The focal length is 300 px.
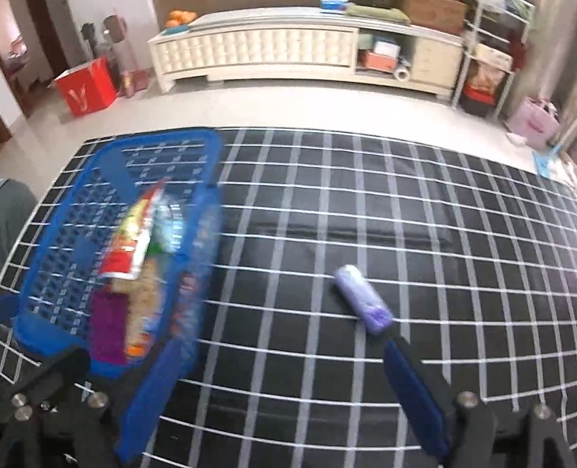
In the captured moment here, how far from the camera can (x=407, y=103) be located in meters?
1.39

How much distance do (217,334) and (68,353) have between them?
0.683 ft

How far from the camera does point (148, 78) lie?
1.73m

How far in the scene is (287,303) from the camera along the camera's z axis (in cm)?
31.5

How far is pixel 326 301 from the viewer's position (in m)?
0.31

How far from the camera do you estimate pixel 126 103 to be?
1586 millimetres

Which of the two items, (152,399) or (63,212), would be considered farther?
(63,212)

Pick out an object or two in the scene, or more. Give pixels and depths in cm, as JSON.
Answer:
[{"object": "white cabinet", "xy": [262, 50], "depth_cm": 135.8}, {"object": "red bag", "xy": [87, 86], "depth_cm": 140.3}, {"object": "small purple packet", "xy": [363, 299], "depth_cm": 29.3}]

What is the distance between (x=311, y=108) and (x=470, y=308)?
1.26 metres

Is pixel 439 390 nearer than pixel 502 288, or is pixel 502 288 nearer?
pixel 439 390

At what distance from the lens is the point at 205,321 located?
0.996 feet

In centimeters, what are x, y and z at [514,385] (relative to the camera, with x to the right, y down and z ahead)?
(27.3, 17.2, 23.5)

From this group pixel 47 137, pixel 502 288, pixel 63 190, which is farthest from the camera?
pixel 47 137

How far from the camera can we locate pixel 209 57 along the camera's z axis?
4.576 feet

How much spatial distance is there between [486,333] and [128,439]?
366 millimetres

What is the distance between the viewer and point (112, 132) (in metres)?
1.38

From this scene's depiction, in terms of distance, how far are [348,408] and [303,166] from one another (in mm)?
340

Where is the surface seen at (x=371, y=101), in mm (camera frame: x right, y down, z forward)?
(437, -708, 1390)
